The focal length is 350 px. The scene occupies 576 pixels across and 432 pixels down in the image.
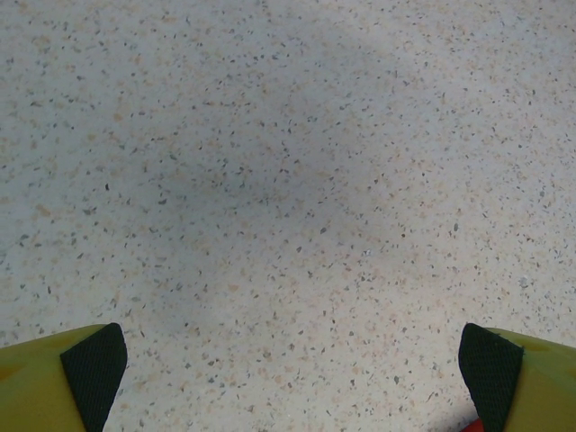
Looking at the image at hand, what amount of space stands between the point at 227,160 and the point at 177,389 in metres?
0.122

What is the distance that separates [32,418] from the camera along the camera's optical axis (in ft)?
0.205

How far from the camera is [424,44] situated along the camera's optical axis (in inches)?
10.05

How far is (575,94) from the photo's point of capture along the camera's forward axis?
0.946 ft

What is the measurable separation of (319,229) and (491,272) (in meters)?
0.125

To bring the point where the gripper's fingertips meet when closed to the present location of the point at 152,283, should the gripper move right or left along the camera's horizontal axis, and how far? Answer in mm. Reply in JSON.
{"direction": "left", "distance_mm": 70}

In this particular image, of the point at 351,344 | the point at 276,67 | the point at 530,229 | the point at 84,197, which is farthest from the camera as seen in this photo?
the point at 530,229

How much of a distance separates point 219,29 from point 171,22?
0.028 m

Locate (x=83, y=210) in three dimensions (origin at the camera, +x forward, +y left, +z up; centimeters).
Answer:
(17.6, 10.4, 0.3)

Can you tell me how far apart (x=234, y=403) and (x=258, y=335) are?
35mm

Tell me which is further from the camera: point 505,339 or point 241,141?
point 241,141

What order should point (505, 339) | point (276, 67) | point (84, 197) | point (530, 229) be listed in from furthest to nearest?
point (530, 229) > point (276, 67) > point (84, 197) > point (505, 339)

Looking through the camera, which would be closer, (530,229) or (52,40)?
(52,40)

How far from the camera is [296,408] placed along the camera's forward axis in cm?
18.5

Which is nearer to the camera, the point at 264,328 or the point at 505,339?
the point at 505,339

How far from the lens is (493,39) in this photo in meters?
0.275

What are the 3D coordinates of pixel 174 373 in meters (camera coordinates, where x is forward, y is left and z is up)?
(0.173, 0.057, -0.078)

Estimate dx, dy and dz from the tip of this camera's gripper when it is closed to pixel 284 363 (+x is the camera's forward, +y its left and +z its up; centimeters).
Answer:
(9.5, 0.3, -4.5)

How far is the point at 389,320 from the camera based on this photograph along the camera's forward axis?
8.20 inches

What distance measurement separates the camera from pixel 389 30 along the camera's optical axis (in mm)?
249

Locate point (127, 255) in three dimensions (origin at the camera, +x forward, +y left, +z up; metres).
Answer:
(0.177, 0.082, -0.020)

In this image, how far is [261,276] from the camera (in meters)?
0.193

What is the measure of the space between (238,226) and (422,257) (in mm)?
118

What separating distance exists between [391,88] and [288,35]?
0.257 ft

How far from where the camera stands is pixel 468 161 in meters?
0.246

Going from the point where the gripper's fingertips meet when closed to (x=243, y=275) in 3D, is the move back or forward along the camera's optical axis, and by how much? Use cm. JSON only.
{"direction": "forward", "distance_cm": 9.8}

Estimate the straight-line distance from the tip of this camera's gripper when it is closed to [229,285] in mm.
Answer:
100
